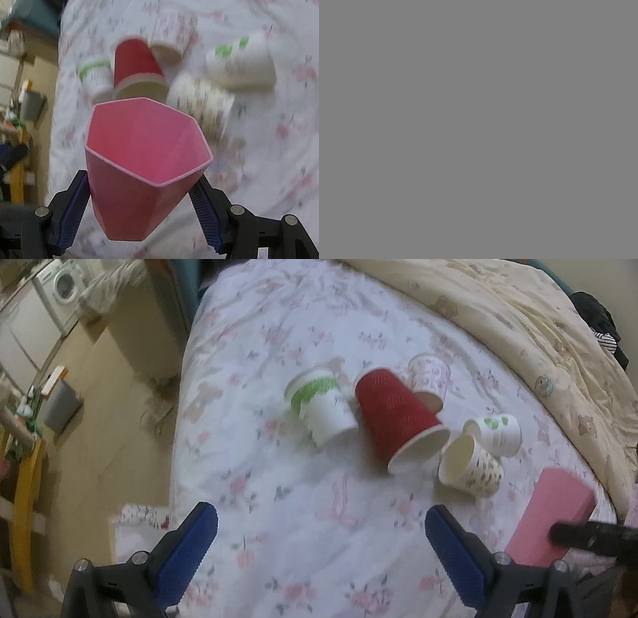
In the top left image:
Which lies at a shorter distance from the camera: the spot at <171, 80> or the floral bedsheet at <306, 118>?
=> floral bedsheet at <306, 118>
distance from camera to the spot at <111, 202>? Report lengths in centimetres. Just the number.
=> 9.4
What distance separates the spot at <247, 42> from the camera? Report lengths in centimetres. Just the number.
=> 19.3
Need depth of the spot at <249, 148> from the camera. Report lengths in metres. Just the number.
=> 0.225
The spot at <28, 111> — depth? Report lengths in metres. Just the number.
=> 1.382
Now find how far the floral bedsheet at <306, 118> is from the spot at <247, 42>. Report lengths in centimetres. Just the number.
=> 11.7
